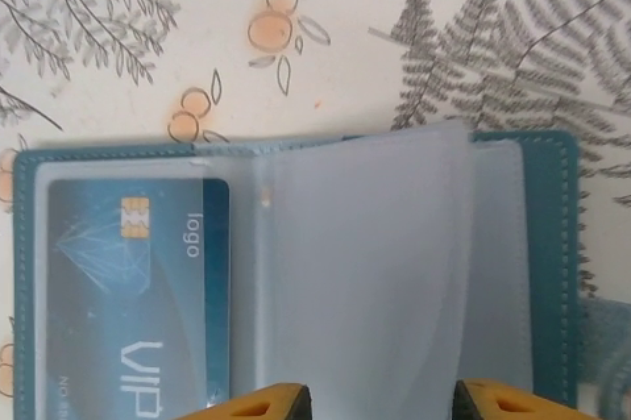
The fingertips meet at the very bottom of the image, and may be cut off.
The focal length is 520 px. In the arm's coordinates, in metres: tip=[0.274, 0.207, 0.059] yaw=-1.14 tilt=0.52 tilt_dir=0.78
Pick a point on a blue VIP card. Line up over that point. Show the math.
Blue VIP card: pixel (129, 300)
Where the gripper would land: (408, 363)
Error right in the picture ~ -0.078 m
Error up in the picture ~ 0.014 m
Picture right, in the arm's axes = (cos(yaw), sin(yaw)) = (cos(-1.14), sin(-1.14)) = (0.418, -0.909)
Picture up, in the arm's axes = (-sin(yaw), cos(yaw)) = (0.909, 0.418)
Move = error right * picture right + error up * picture up = -0.078 * (0.418, -0.909) + 0.014 * (0.909, 0.418) = (-0.020, 0.077) m
Target = tip + move = (0.274, 0.207) + (-0.020, 0.077) = (0.254, 0.284) m
Length of the move = sqrt((-0.020)**2 + 0.077**2) = 0.080 m
Lined up before the move (within 0.02 m)? 0.080 >= 0.02, so no
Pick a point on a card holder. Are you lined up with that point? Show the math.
Card holder: pixel (503, 286)
Where the gripper would land: (408, 363)
Error right in the picture ~ 0.023 m
Error up in the picture ~ 0.018 m
Picture right, in the arm's axes = (cos(yaw), sin(yaw)) = (cos(-1.14), sin(-1.14)) = (0.418, -0.909)
Picture up, in the arm's axes = (-sin(yaw), cos(yaw)) = (0.909, 0.418)
Move = error right * picture right + error up * picture up = 0.023 * (0.418, -0.909) + 0.018 * (0.909, 0.418) = (0.026, -0.013) m
Target = tip + move = (0.274, 0.207) + (0.026, -0.013) = (0.300, 0.194) m
Length of the move = sqrt(0.026**2 + (-0.013)**2) = 0.029 m
Lined up (within 0.02 m)? 0.029 >= 0.02, so no
